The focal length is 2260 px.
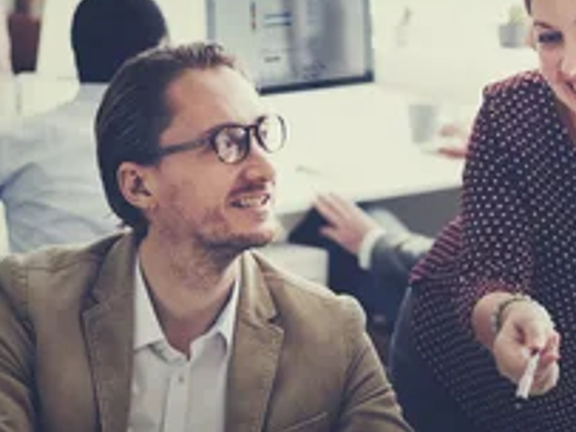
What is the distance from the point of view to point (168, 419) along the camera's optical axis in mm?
2600

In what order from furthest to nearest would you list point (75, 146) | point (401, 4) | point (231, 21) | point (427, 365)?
point (401, 4) → point (231, 21) → point (75, 146) → point (427, 365)

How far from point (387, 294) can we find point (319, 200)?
327mm

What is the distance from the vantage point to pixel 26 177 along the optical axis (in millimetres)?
4274

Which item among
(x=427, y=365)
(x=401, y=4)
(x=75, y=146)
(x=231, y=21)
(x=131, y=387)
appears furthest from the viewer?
(x=401, y=4)

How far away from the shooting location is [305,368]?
2638mm

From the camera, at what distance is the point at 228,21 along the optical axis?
16.7ft

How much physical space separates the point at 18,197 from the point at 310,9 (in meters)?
1.22

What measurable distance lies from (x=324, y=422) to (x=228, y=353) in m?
0.14

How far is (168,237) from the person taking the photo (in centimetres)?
264

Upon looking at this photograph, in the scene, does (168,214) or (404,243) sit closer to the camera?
(168,214)

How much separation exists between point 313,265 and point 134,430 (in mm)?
2550

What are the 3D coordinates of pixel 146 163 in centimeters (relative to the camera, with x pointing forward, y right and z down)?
(266, -17, -6)

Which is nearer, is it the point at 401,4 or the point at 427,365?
the point at 427,365

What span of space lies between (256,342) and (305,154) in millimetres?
2761

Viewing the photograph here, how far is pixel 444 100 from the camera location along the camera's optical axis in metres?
6.31

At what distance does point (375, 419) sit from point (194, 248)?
29cm

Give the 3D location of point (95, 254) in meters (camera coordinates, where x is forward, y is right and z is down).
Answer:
(2.64, -0.22, 0.04)

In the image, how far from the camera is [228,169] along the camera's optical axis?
8.65 ft

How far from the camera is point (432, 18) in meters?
6.44

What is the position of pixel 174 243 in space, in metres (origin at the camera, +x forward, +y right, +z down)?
(2.64, -0.13, 0.03)

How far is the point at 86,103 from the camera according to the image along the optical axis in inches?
168

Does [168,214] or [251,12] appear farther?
[251,12]
